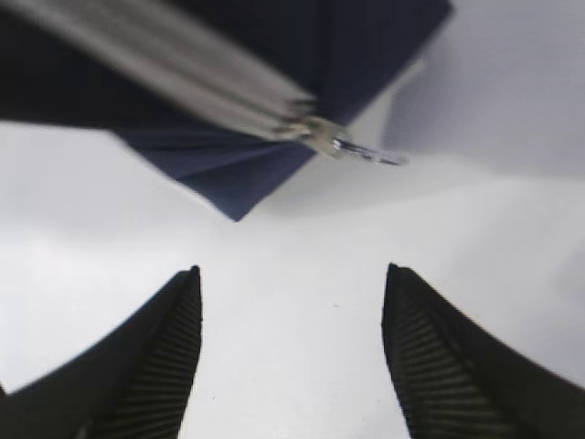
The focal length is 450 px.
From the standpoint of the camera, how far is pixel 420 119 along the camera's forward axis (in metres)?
0.205

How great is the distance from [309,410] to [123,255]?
13.6 cm

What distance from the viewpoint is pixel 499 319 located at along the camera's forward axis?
19.3 cm

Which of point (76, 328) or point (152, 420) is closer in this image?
point (152, 420)

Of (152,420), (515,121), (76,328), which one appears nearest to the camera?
(152,420)

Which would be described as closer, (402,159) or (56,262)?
(402,159)

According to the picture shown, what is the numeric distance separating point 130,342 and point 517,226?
0.544 feet

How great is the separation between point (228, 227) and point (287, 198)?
3.7 centimetres

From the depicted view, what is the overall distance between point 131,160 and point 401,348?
0.685ft

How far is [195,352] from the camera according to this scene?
0.368ft

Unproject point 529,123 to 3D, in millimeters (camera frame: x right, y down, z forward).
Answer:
(98, -33, 188)

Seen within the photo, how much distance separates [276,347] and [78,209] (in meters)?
0.150

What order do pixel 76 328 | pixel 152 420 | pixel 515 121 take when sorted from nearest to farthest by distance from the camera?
pixel 152 420
pixel 515 121
pixel 76 328

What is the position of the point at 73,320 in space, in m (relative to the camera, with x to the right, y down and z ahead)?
(-0.135, 0.072, 0.277)

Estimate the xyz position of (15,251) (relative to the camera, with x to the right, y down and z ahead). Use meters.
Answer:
(-0.181, 0.031, 0.294)

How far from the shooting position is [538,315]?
0.188m

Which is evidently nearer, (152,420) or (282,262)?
(152,420)

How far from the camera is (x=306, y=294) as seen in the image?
224mm

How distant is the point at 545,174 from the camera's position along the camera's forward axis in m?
0.187

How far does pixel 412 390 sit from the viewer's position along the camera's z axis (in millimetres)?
98

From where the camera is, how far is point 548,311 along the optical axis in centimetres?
18.7

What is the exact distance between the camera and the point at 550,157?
0.610 feet

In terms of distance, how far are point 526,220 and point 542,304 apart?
1.38 inches
